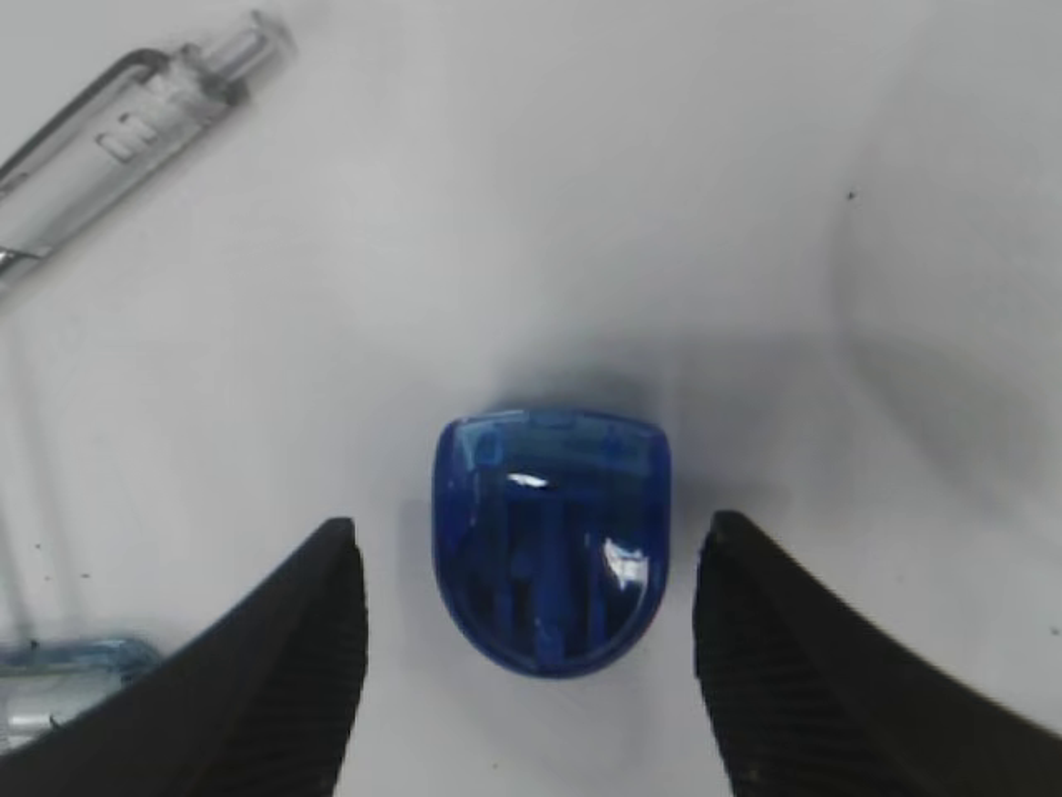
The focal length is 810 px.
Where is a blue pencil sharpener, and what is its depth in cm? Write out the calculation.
Location: (551, 498)
Endpoints: (551, 410), (551, 676)
Apparent size = 676 − 410 = 266 px
True size ≈ 4.1 cm
Distance = focal length × true size ÷ apparent size = 810 × 4.1 ÷ 266 = 12.5 cm
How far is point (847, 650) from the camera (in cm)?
8.1
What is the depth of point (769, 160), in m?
0.124
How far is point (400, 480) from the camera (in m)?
0.141
